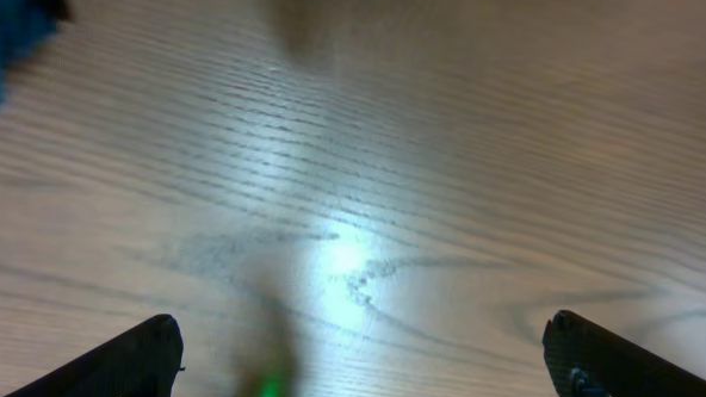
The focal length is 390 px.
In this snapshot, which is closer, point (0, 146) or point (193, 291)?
point (0, 146)

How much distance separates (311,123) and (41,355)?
240 millimetres

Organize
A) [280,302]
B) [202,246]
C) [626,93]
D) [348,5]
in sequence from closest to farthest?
1. [348,5]
2. [626,93]
3. [202,246]
4. [280,302]

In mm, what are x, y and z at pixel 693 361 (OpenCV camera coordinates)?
(259, 124, 284)

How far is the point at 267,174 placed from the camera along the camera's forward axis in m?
0.202

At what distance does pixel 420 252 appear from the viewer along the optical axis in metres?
0.228

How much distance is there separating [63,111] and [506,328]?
0.283 meters

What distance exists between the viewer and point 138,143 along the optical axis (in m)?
0.192

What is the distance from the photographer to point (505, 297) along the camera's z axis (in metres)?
0.247

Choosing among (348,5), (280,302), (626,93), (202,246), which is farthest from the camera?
(280,302)

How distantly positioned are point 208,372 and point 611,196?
0.281 metres

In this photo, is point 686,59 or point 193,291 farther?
point 193,291

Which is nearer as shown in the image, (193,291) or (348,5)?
(348,5)

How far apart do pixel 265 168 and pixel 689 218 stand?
0.249 meters

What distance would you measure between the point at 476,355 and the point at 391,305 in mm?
81

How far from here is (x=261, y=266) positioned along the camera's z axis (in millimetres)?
229

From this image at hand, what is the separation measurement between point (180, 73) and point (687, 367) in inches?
15.71

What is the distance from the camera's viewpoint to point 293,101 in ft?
0.607

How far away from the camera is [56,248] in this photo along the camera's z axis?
8.62 inches

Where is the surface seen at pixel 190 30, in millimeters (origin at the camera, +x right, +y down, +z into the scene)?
(-71, -73, 170)

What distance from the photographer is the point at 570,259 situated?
0.768 ft

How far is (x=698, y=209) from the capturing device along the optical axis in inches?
8.67

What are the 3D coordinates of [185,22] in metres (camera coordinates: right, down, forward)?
(-0.072, -0.076, 0.168)
